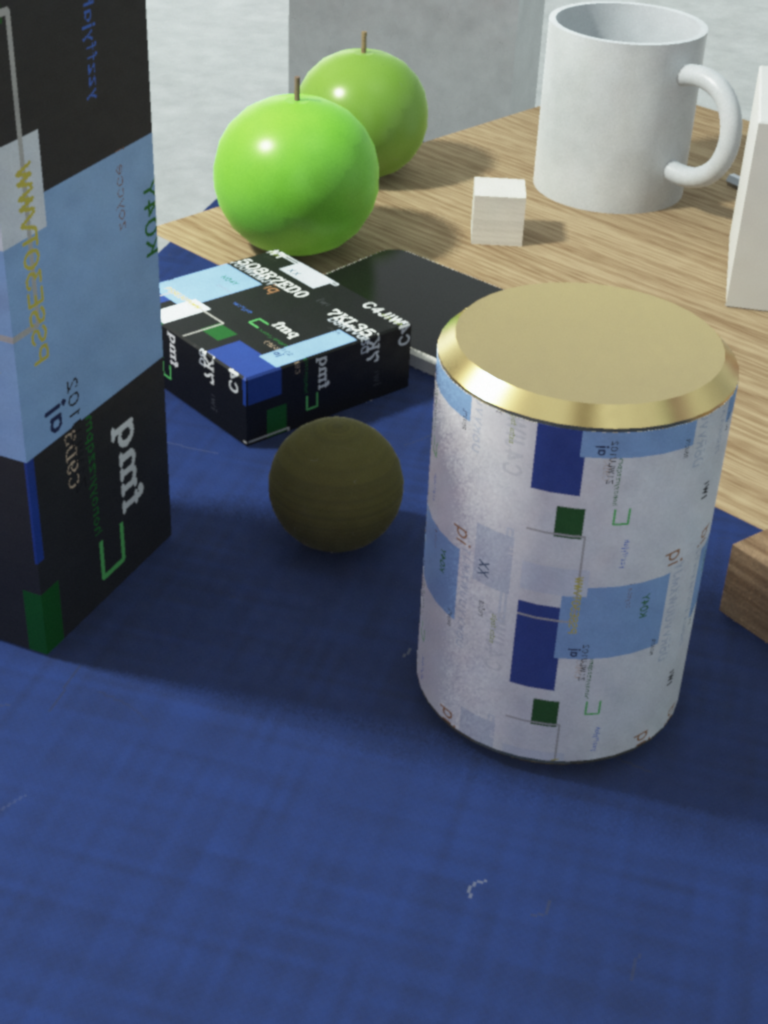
what is distance of the mug at (627, 108) to the camera
Round it.
=> 70 cm.
Quick one: how much further out is the cube at (498, 211) than the can at (568, 516)? Round it.
=> 33 cm.
Which is farther from the spot the photo was taken from, the spot at (194, 112) or the ball at (335, 484)?
=> The spot at (194, 112).
Please estimate how far the mug at (627, 108) lies from the spot at (462, 110). Round it.
=> 201 cm.
